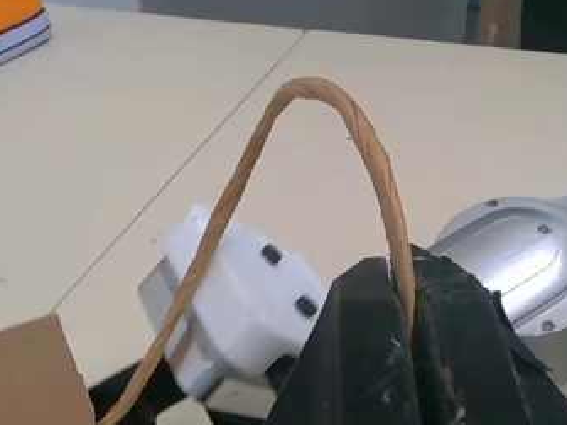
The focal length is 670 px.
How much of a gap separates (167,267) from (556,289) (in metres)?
0.118

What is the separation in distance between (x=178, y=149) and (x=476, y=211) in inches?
13.69

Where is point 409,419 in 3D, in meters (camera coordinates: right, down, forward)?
(0.011, 0.019, 0.059)

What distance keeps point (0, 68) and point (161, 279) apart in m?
0.597

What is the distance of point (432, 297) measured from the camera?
75mm

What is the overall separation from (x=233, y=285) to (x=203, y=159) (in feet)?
1.189

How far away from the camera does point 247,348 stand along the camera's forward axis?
0.166 meters

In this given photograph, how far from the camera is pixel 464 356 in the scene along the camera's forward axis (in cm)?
6.6

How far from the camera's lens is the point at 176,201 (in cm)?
48.2

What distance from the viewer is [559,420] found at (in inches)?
2.41

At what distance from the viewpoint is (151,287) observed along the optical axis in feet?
0.634

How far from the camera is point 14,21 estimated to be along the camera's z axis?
72.8 centimetres

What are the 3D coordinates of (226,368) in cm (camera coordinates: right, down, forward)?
(-1.3, 3.8, 16.6)

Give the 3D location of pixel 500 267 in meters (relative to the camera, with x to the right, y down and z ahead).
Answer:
(0.070, 0.018, 0.210)

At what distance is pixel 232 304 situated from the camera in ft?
0.555

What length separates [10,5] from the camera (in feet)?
2.397
